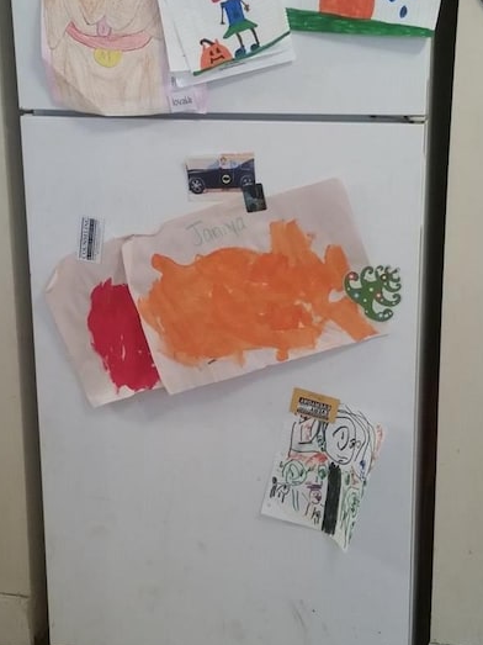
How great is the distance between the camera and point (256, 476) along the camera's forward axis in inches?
69.6

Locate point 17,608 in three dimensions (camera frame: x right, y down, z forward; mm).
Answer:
(-435, 555, 1975)

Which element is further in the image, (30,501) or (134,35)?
(30,501)

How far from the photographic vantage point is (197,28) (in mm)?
1558

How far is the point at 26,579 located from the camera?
1964 millimetres

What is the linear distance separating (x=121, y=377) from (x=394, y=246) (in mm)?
525

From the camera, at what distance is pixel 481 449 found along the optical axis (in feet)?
5.61

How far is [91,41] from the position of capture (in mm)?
1603

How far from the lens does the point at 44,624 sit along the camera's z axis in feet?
6.75

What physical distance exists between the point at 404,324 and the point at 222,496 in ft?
1.48

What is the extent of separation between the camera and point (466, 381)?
1683 millimetres

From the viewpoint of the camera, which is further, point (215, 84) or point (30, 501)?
point (30, 501)

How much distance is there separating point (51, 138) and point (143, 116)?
0.56 feet

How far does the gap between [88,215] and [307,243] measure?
0.38m

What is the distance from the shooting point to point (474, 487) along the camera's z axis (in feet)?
5.68

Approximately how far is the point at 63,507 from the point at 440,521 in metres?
0.68

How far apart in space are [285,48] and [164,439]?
2.31 feet

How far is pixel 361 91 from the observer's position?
5.10 feet

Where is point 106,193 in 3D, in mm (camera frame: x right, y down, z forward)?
(-227, -218, 1684)

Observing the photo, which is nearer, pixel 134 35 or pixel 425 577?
pixel 134 35

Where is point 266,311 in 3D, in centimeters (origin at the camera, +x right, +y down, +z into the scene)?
(4, -2, 167)
